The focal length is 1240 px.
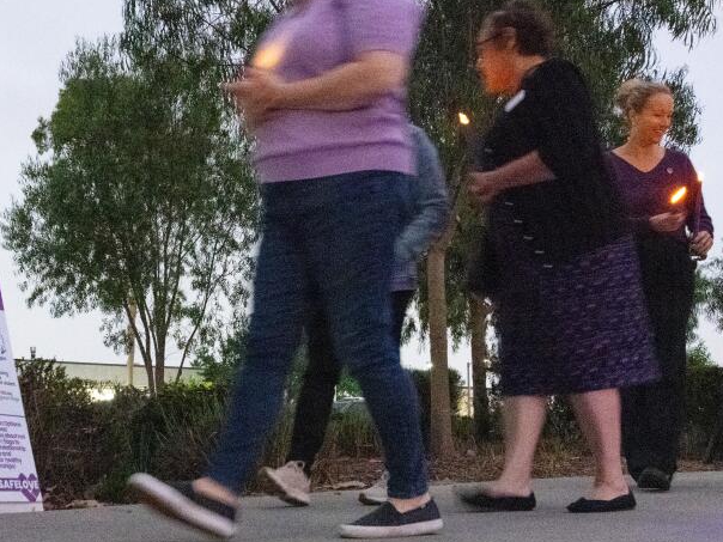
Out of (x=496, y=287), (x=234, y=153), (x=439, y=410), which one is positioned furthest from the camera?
(x=234, y=153)

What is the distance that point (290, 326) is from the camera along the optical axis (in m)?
3.73

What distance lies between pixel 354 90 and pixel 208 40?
1282cm

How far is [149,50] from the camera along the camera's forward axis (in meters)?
16.4

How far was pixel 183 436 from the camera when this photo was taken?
8.80 m

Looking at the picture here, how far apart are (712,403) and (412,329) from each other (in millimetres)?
14237

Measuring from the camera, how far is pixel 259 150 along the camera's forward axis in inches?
148

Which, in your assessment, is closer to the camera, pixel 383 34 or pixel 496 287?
pixel 383 34

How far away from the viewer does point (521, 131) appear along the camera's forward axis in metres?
5.00

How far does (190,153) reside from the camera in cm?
2761

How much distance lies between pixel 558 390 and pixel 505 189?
84 centimetres

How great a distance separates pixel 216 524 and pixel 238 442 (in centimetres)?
29

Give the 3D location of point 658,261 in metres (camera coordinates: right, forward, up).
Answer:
(1.57, 6.67, 0.05)

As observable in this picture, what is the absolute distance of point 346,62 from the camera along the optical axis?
3681 millimetres

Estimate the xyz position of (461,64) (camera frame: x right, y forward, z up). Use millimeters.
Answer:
(1099, 13879, 2294)

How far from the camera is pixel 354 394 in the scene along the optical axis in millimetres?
22109

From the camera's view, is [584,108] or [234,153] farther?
[234,153]

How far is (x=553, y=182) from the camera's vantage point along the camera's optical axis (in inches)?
196

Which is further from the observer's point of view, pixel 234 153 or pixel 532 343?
pixel 234 153

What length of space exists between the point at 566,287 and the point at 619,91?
1948 mm

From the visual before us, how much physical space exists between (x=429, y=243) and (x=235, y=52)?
434 inches

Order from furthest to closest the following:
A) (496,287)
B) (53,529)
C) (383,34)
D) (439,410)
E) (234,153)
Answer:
(234,153) > (439,410) > (496,287) > (53,529) > (383,34)

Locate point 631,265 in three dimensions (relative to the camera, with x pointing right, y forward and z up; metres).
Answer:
(1.11, 5.21, 0.02)
